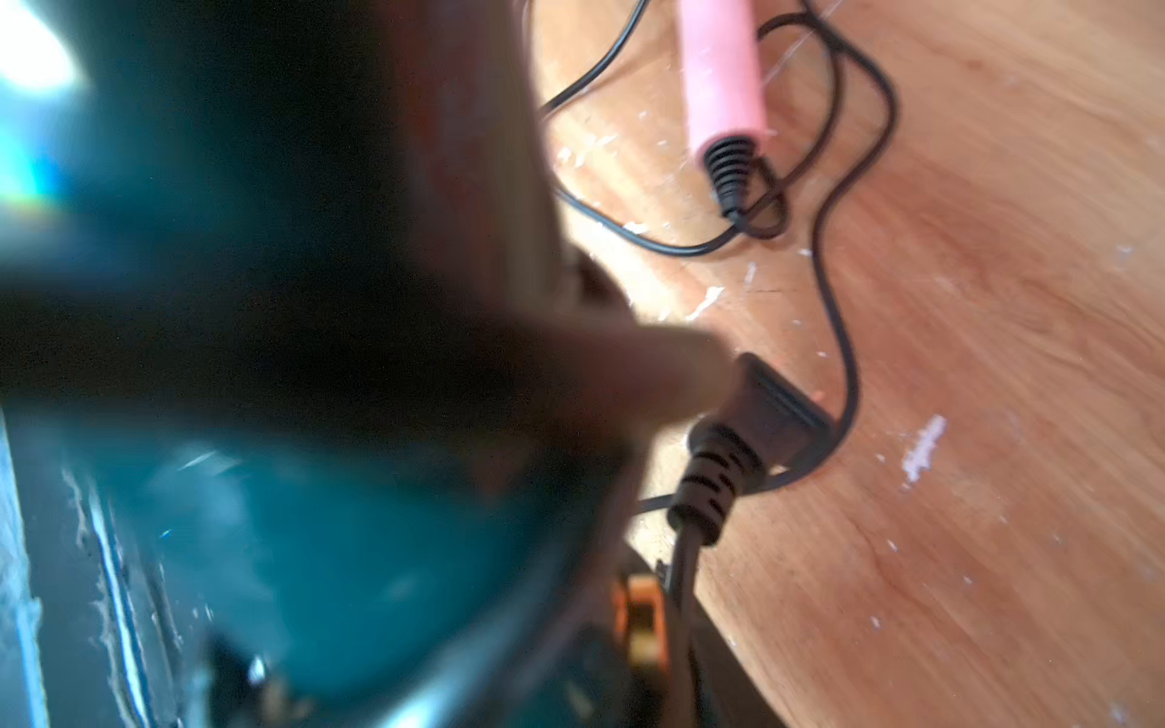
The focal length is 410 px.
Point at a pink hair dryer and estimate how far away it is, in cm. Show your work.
Position in the image: (718, 23)
Edge pixels: (687, 110), (764, 104)
Apparent size = √((764 - 687)² + (110 - 104)²) = 77 px
Real size ≈ 3.4 cm
Distance = focal length · real size / apparent size = 410 · 3.4 / 77 = 18.1 cm
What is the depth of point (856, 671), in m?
0.15
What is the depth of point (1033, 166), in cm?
18.4
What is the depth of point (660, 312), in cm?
20.1
